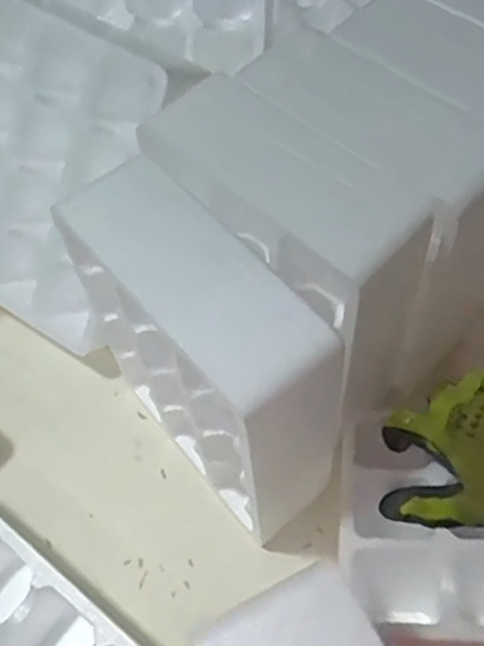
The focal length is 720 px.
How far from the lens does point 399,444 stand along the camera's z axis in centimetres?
51.9

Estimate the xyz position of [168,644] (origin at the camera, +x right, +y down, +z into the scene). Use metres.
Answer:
(-0.053, 0.231, 0.520)

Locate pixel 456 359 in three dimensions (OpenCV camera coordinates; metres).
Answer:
(0.180, 0.031, 0.600)

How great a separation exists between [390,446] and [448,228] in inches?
6.88

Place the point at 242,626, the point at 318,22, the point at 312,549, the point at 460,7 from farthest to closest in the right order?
the point at 318,22 → the point at 312,549 → the point at 460,7 → the point at 242,626

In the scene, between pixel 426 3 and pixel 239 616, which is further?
pixel 426 3

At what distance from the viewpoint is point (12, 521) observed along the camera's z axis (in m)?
0.574

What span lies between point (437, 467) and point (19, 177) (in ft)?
1.294

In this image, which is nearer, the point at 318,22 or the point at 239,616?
the point at 239,616

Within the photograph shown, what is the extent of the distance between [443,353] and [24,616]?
37.3 centimetres

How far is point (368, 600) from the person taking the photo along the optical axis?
1.511ft

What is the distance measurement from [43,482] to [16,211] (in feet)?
0.726

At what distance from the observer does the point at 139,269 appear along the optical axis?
39.4 cm

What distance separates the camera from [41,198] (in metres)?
0.588

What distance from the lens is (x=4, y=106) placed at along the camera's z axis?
580 millimetres

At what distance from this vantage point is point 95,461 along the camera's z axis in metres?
0.591

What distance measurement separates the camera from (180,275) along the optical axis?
0.388 m

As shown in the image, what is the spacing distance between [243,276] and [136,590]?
0.938ft

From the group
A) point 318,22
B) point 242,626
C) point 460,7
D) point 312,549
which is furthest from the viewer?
point 318,22

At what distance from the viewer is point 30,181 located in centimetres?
58.8

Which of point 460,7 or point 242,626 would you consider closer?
point 242,626

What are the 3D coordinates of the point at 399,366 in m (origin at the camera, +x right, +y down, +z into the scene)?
(0.133, 0.037, 0.605)

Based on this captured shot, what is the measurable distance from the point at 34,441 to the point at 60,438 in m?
0.021
